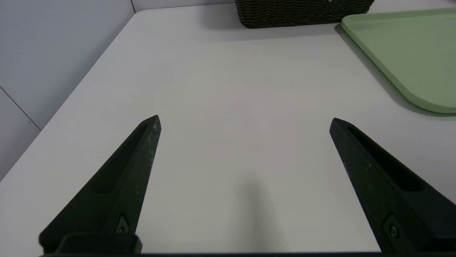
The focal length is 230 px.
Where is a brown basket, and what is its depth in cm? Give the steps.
Position in the image: (262, 13)
Endpoints: (238, 14), (353, 14)
Apparent size = 353 - 238 = 115 px
Physical size: about 21.0 cm
Depth = focal length * physical size / apparent size = 230 * 21.0 / 115 = 42.0 cm
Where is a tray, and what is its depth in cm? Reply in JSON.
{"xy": [406, 39], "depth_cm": 35.9}
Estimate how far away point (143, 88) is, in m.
0.32
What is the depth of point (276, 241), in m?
0.16
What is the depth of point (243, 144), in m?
0.23
